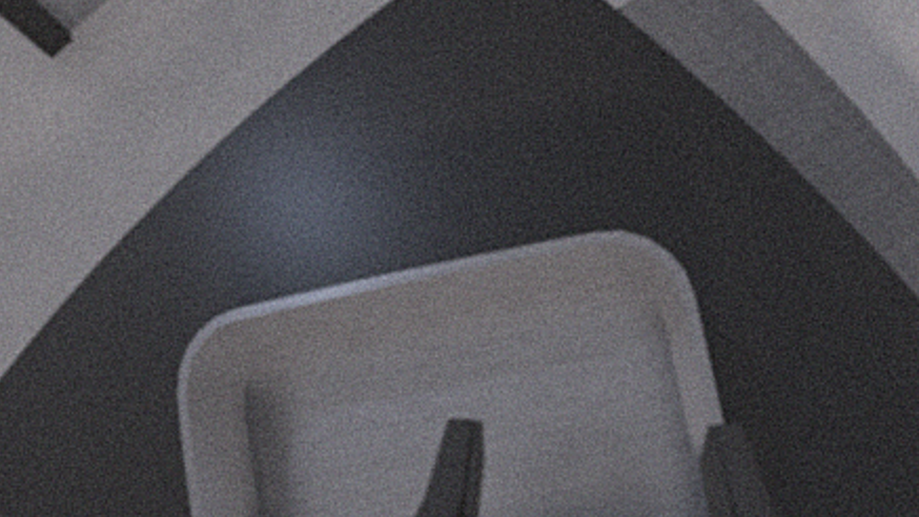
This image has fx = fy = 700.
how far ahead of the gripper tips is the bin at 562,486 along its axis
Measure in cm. 10.1 cm
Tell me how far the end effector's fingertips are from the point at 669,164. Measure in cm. 22.3 cm
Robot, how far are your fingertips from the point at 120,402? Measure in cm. 29.9 cm
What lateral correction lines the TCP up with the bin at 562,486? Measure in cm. 0.6 cm to the left
